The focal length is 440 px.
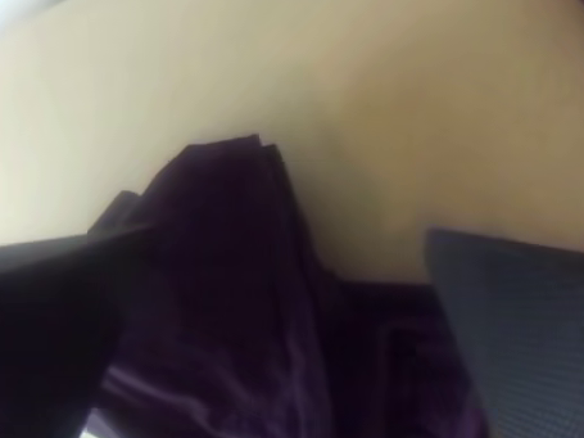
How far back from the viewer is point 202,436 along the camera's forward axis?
0.637 ft

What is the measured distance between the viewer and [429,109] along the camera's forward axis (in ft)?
0.814

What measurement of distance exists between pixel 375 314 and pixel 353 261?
0.203ft

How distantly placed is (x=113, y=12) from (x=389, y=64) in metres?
0.331

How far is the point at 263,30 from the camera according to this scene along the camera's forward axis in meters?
0.315

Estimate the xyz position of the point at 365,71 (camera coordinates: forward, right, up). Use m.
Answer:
(0.271, 0.048, 0.094)

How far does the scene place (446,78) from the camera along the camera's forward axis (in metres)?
0.245

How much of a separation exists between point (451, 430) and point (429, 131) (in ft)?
0.543

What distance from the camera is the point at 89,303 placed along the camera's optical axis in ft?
0.253

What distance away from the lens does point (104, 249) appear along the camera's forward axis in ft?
0.268

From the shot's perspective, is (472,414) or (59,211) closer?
(472,414)

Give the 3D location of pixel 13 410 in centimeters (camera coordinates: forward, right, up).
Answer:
(5.7, -4.4, -3.4)

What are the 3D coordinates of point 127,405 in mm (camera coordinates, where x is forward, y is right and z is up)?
(185, -75, -91)

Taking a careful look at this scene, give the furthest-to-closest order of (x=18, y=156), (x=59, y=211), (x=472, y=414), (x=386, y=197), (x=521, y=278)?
(x=18, y=156), (x=59, y=211), (x=386, y=197), (x=472, y=414), (x=521, y=278)

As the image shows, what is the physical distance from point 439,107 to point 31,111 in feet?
1.585

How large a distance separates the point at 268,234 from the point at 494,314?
0.474 feet

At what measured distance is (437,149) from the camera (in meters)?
0.244

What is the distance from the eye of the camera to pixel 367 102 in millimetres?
268

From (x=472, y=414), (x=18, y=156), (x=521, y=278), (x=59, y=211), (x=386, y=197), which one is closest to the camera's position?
(x=521, y=278)

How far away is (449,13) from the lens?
0.246 meters

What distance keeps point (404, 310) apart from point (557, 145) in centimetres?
12.3

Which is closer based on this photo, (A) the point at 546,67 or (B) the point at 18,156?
(A) the point at 546,67

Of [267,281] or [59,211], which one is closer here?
[267,281]
